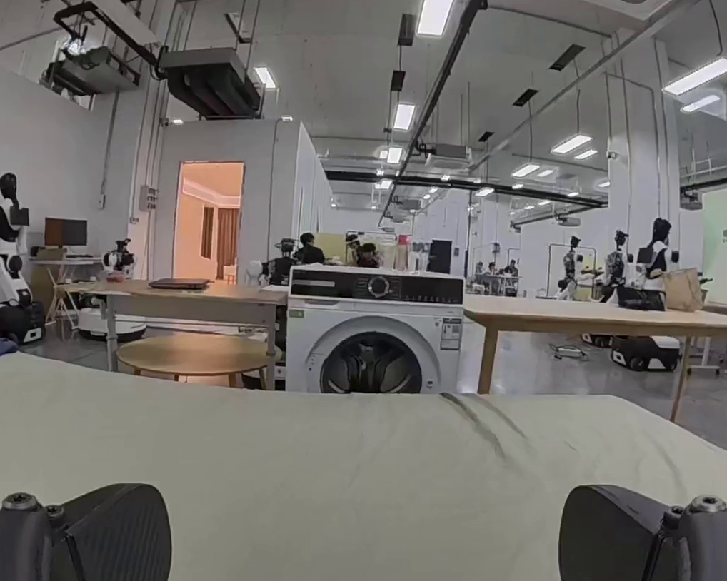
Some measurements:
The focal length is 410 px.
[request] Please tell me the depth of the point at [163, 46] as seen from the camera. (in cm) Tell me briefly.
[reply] The camera is separated from the point at [163, 46] by 475.5 cm.
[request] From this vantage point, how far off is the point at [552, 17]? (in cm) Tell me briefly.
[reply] The point at [552, 17] sits 530.5 cm from the camera.
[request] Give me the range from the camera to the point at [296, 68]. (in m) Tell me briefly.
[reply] Along the camera's viewing axis, the point at [296, 68] is 7.920 m out.
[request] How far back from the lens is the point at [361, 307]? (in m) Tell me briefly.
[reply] In this image, the depth of the point at [361, 307] is roughly 1.308 m.
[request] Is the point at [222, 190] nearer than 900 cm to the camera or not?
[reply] yes
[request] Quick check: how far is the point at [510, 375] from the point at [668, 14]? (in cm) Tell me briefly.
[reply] From the point at [510, 375] to the point at [668, 14] it is 490.6 cm.
